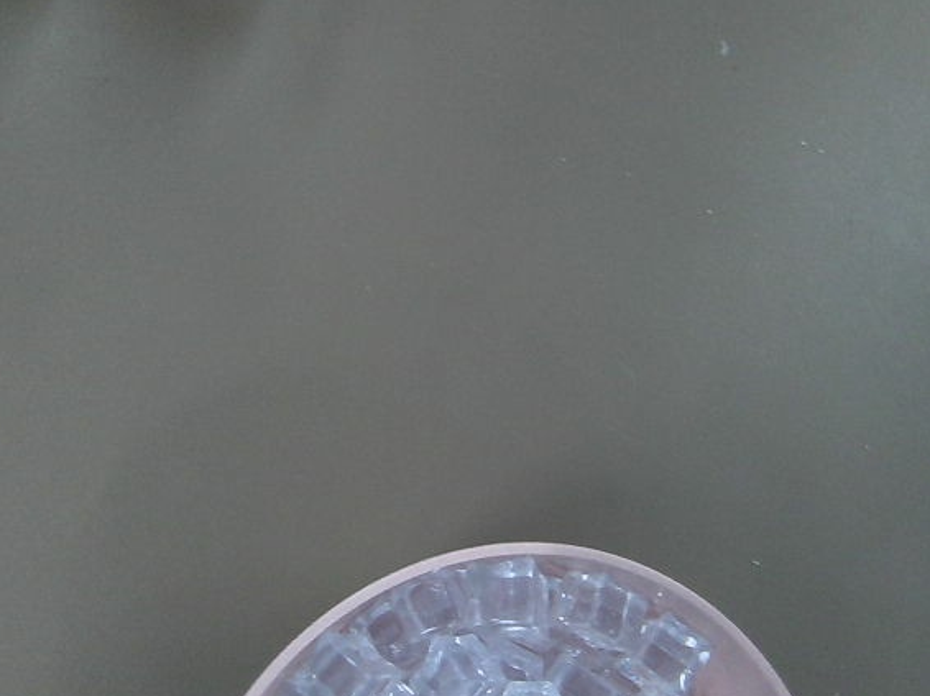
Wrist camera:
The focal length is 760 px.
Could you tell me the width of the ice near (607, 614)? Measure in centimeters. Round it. 2
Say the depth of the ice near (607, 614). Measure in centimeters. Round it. 25
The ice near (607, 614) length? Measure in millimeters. 31
